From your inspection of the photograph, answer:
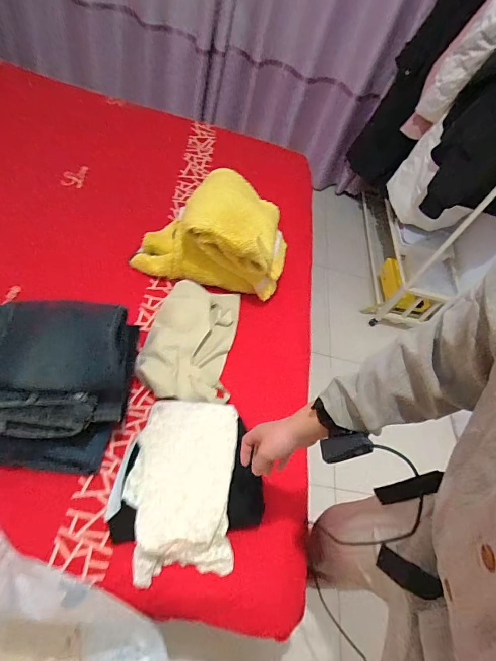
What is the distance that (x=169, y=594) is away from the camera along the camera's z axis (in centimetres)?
72.8

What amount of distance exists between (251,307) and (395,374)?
0.74m

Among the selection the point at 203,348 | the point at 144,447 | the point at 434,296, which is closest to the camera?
the point at 144,447

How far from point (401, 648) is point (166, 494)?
1.571 feet

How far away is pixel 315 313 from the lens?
2.11 meters

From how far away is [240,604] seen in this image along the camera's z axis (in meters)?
0.76

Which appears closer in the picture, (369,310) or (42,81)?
(42,81)

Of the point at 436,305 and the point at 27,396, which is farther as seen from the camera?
the point at 436,305

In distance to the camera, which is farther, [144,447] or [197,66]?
[197,66]

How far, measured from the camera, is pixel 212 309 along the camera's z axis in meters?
1.12

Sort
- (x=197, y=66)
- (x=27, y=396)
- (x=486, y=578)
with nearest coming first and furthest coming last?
1. (x=486, y=578)
2. (x=27, y=396)
3. (x=197, y=66)

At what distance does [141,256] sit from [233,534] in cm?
80.5

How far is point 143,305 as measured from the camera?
1092mm

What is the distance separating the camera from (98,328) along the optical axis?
2.571 ft

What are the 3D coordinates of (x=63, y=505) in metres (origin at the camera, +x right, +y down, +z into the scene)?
(-0.408, 0.387, 0.815)

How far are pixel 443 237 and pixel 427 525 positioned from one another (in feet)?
6.31

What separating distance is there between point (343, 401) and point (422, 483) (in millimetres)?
217

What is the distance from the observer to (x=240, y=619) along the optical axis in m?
0.75

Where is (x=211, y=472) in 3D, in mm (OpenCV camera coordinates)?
(-80, 312, 812)

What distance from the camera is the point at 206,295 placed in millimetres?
1134

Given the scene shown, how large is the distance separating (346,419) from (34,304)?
0.69 meters

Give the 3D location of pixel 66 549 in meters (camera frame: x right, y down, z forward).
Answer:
(-0.363, 0.437, 0.736)

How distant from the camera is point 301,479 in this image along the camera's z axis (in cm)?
86.8
